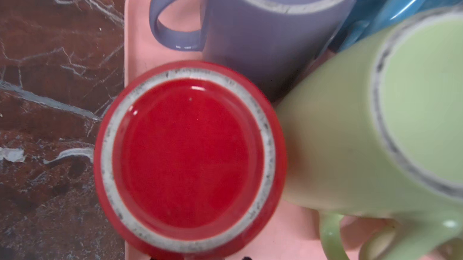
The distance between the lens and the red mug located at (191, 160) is 0.08 m.
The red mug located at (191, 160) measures 0.08 m across.
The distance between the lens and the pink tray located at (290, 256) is 0.15 m.
